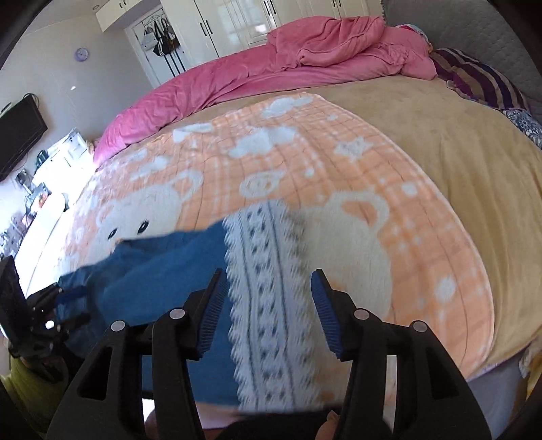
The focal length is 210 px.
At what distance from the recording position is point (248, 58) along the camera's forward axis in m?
0.66

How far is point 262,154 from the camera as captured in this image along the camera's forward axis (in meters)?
0.36

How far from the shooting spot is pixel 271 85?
0.64 metres

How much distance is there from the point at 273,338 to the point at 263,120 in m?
0.46

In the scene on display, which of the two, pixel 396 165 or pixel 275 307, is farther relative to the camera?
pixel 396 165

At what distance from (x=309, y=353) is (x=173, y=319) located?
125 millimetres

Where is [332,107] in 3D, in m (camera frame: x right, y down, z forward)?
(0.152, -0.277, 0.427)

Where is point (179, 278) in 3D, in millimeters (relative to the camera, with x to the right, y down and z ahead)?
(-101, 63, 214)

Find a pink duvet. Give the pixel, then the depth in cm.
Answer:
(271, 67), 62.4 cm

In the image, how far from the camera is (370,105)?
400 mm

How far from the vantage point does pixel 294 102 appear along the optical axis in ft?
1.62

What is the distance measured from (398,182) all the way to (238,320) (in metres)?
0.25

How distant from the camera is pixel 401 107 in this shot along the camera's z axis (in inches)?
14.36

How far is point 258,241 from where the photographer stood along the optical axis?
199 millimetres

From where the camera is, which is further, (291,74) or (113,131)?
(113,131)

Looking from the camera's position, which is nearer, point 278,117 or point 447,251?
point 447,251

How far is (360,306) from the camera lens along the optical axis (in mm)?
157

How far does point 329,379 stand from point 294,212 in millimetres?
187

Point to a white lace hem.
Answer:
[271, 304]

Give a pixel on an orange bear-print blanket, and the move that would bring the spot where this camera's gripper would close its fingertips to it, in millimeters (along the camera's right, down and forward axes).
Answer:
(305, 162), offset (54, -129, 178)

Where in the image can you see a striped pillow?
(481, 78)
